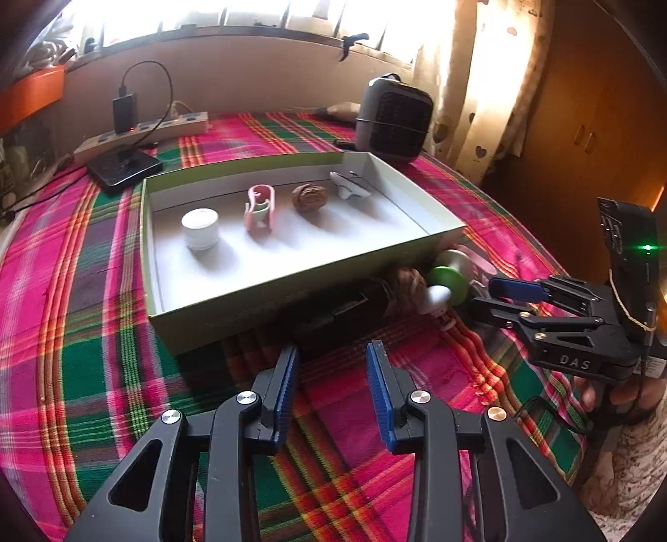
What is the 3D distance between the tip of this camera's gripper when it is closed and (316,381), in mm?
18

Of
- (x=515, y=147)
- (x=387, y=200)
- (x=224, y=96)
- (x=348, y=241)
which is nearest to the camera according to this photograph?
(x=348, y=241)

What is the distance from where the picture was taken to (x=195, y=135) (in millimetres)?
318

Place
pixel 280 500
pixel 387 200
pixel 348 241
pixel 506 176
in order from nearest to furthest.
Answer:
pixel 280 500 < pixel 348 241 < pixel 387 200 < pixel 506 176

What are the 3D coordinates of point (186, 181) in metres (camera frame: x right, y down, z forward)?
(-0.125, -0.087, 0.181)

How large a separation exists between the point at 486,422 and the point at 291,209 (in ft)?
0.69

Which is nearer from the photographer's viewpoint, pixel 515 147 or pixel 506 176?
pixel 515 147

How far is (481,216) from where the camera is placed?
0.33 metres

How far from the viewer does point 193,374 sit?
111 mm

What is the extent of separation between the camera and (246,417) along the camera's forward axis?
0.07m

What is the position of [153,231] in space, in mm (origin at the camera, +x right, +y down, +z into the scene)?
(-142, -41, 163)

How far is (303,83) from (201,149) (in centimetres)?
37.3

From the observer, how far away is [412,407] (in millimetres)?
74

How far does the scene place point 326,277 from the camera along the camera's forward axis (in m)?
0.14

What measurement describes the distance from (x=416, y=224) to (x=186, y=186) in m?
0.22

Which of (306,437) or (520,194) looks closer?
(306,437)

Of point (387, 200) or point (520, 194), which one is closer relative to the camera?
point (387, 200)

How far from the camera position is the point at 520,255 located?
0.28 metres

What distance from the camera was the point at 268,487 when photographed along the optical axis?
0.277 feet

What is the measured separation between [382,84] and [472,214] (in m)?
0.22

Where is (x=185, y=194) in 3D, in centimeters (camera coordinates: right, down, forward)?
(-12.9, -7.8, 18.8)

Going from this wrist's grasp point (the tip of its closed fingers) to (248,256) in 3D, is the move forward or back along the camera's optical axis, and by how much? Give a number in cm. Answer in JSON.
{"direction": "forward", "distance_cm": 4.0}

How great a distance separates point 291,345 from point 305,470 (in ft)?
0.20

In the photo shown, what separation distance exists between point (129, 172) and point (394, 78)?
410 millimetres

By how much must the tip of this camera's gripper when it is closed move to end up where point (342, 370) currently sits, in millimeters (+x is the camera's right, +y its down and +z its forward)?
(5, 12, 2)

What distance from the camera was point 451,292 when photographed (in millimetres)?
163

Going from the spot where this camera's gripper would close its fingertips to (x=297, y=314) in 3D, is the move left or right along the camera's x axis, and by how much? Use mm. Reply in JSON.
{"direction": "left", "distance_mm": 18}
